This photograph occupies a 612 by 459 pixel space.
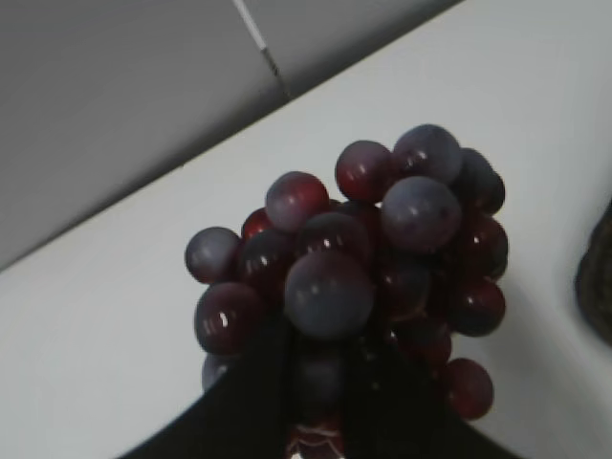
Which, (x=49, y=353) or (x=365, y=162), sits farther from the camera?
(x=49, y=353)

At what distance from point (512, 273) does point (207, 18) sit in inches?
11.51

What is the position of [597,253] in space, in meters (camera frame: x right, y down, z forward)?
(0.156, 0.020, 0.256)

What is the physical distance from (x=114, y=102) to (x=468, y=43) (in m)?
0.298

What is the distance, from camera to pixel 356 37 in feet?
1.416

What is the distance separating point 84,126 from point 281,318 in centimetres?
34.0

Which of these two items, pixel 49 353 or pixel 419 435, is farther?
pixel 49 353

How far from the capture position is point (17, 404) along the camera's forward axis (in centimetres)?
45.1

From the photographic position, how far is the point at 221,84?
0.409 m

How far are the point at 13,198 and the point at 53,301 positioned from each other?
11.3cm

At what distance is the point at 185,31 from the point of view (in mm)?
344

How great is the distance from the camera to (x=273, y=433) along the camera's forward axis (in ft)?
0.230

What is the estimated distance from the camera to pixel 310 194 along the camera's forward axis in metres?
0.128

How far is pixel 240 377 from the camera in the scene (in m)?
0.084

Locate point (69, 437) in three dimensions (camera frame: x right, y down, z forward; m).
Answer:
(-0.216, 0.199, 0.427)

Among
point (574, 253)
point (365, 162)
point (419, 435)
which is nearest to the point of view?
point (419, 435)

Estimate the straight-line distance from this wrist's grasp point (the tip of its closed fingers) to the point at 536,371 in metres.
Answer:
0.277

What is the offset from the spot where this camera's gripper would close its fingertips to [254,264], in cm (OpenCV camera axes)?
(-1.6, -2.0, 0.4)

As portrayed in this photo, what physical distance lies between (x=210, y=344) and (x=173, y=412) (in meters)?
0.331

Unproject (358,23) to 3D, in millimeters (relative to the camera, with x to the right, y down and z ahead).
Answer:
(44, -171, 418)

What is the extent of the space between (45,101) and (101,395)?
10.18 inches

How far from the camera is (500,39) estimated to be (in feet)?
1.304

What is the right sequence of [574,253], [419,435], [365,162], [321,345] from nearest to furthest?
[419,435]
[321,345]
[365,162]
[574,253]

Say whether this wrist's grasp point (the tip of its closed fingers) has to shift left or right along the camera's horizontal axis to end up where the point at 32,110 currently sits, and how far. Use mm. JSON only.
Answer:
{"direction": "left", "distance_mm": 204}

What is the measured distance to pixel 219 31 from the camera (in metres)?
0.358

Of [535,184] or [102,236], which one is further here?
[102,236]

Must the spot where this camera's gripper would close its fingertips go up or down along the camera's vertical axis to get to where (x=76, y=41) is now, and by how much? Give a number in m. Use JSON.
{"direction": "up", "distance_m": 0.148}
